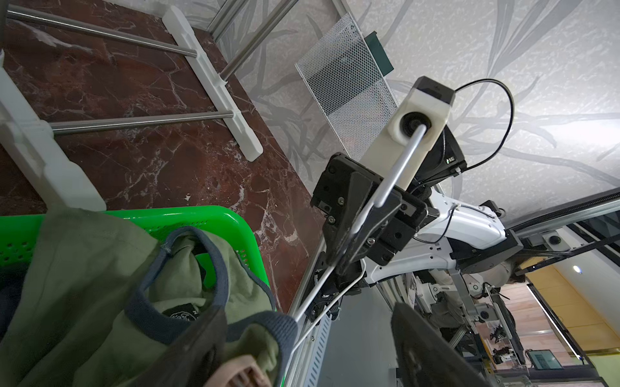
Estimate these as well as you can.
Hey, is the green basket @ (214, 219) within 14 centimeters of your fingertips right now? No.
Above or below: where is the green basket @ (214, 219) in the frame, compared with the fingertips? Above.
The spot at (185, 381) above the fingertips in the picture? No.
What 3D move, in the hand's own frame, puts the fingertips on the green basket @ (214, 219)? Left by 14.3 centimeters, down by 9.4 centimeters, forward by 21.3 centimeters.
